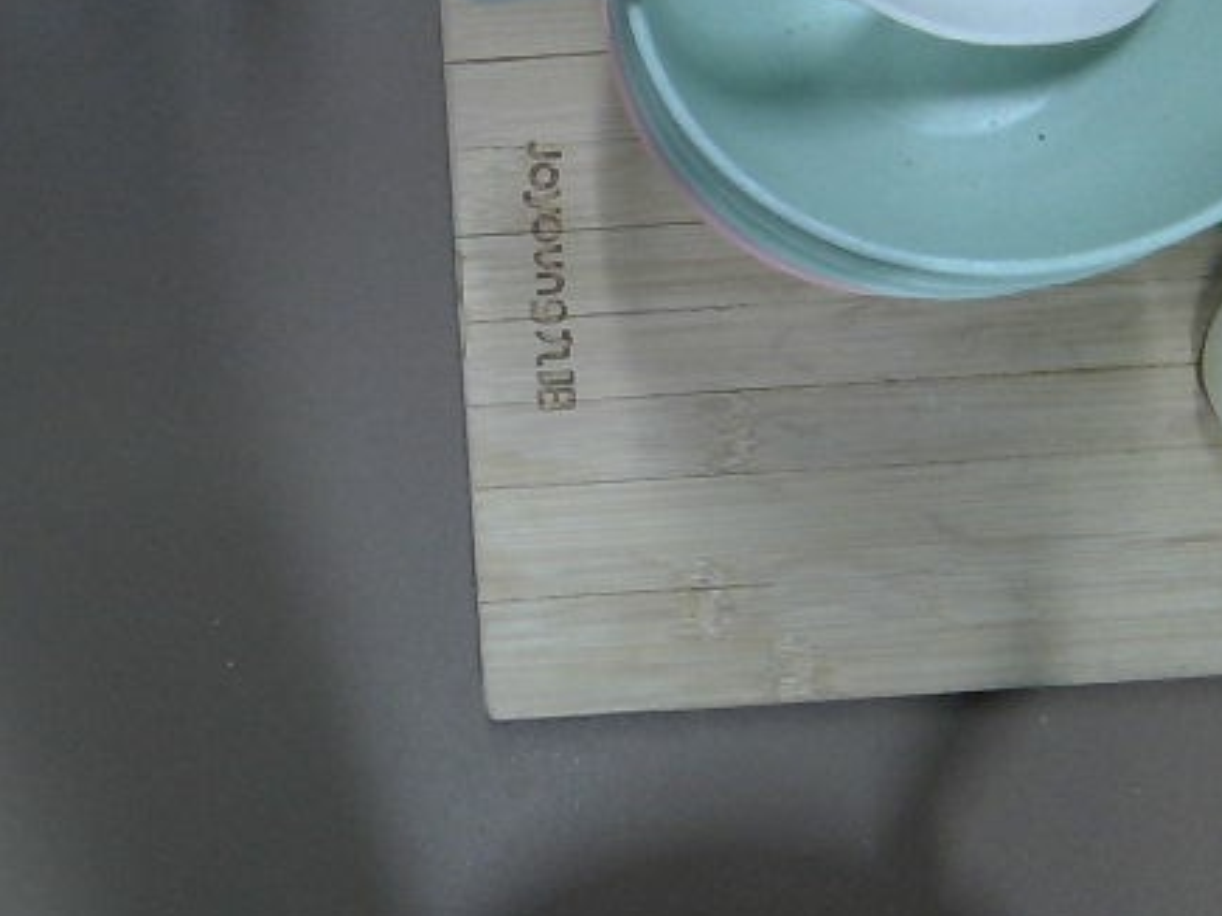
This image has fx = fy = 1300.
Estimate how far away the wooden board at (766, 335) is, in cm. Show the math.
Actual size ≈ 19.8 cm
Endpoints: (464, 353), (1213, 309)
Apparent size = √((1213 - 464)² + (353 - 309)²) = 750 px
Distance from the camera = focal length × actual size / apparent size = 1300 × 19.8 / 750 = 34.3 cm
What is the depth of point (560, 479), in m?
0.35
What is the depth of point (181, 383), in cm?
35.9
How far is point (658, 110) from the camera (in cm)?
25.3
